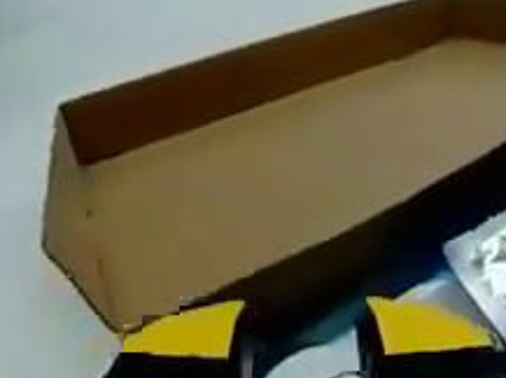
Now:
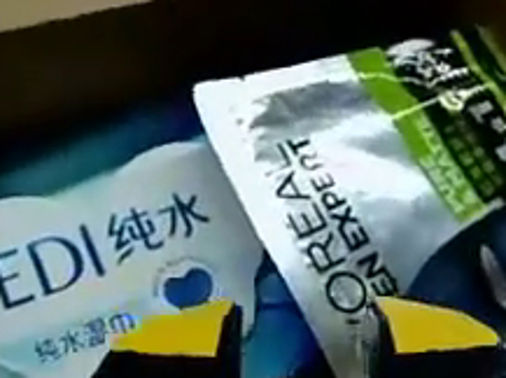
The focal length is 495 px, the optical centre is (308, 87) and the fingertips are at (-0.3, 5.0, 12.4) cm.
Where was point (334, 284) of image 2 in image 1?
out of view
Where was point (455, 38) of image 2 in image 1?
out of view
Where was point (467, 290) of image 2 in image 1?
out of view
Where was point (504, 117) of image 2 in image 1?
out of view
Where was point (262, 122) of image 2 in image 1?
[495, 260]
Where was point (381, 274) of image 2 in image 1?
out of view
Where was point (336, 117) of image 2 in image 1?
out of view
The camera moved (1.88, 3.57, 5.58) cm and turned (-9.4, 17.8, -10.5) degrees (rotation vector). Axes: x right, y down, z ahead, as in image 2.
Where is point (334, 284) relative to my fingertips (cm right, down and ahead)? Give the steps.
In image 1: out of view, so can't triangulate
Depth by eye ≈ 12.9 cm
Right of the camera ≈ 0.7 cm
Down from the camera ≈ 5.4 cm
From the fingertips = (right, down, depth) - fingertips = (0.7, 5.4, 12.9) - (-0.3, 5.0, 12.4) = (1.0, 0.4, 0.5) cm
Between the fingers? yes
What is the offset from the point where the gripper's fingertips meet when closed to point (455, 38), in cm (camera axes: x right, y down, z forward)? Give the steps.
In image 1: out of view, so can't triangulate
Depth by eye ≈ 22.4 cm
Right of the camera ≈ 6.9 cm
Down from the camera ≈ -2.3 cm
From the fingertips = (right, down, depth) - fingertips = (6.9, -2.3, 22.4) - (-0.3, 5.0, 12.4) = (7.2, -7.3, 10.0) cm
Between the fingers? no
